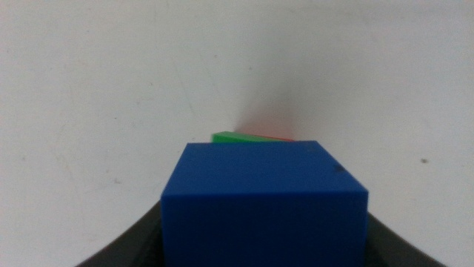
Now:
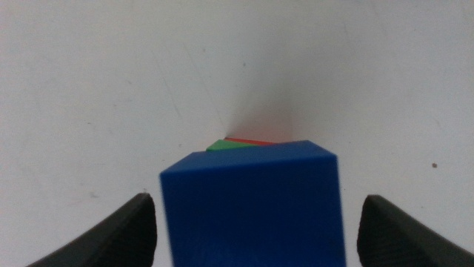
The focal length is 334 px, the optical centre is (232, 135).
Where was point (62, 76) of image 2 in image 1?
[94, 77]
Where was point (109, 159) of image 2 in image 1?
[132, 150]
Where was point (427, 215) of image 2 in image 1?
[418, 207]
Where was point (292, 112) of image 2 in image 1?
[294, 110]
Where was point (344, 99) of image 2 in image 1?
[341, 100]
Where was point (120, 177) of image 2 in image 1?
[140, 166]
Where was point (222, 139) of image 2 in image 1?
[230, 133]
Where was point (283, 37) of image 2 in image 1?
[286, 44]
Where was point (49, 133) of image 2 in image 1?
[81, 126]
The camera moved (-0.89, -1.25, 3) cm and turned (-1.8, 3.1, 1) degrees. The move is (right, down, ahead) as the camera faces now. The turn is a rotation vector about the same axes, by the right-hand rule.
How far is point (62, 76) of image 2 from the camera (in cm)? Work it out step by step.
Same point in image 1: (94, 77)
Lens distortion: small
Corrected for the turn = (94, 77) rotated by (1.8, -3.1, -1) degrees = (70, 67)
Disparity in y = 67 - 76 = -9 px, too small to triangulate
Estimated depth ~ 24.3 cm
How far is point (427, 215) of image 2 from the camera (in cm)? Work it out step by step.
Same point in image 1: (418, 207)
Lens distortion: small
Corrected for the turn = (418, 207) rotated by (1.8, -3.1, -1) degrees = (395, 191)
Disparity in x = 395 - 427 = -32 px
Pixels from centre = 395 - 232 = 163 px
Depth = (focal length * move right - pixels from centre * move ahead) / disparity = (334 * (-0.89) - 163 * 3) / (-32) = (-297.26 - 489) / (-32) = -786.26 / (-32) = 24.6 cm
